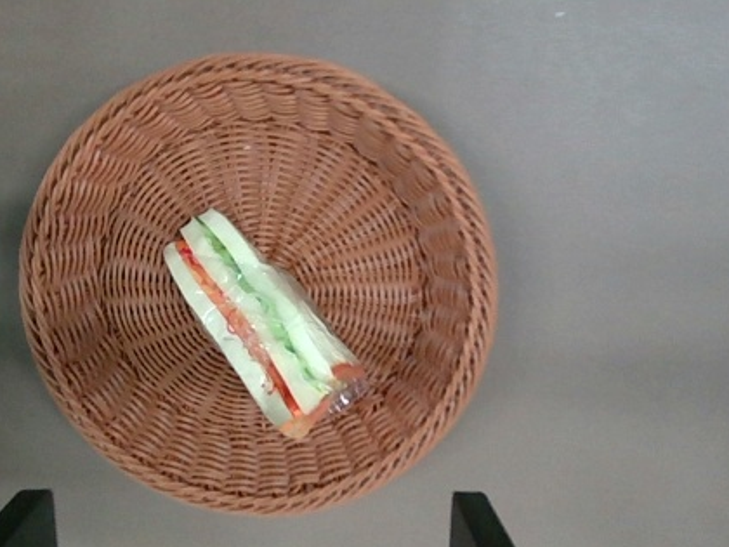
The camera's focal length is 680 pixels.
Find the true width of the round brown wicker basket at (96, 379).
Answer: 29.2 centimetres.
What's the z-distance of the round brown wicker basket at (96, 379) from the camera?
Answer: 45.1 centimetres.
